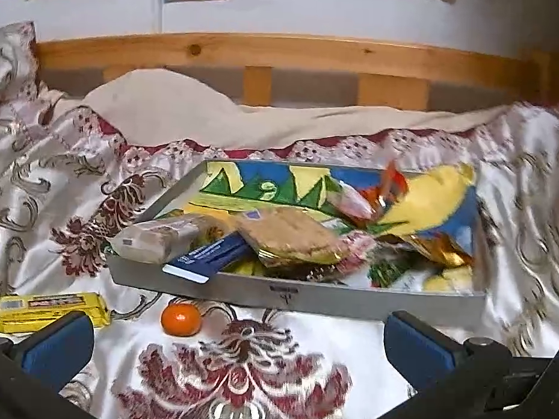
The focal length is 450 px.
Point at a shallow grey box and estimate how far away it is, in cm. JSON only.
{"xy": [238, 289], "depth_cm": 38.0}
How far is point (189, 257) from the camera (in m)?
0.398
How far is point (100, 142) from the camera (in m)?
0.652
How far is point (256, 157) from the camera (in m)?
0.651
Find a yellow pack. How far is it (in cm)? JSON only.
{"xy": [11, 313], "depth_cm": 35.1}
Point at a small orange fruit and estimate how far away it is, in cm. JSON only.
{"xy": [181, 319], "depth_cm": 36.4}
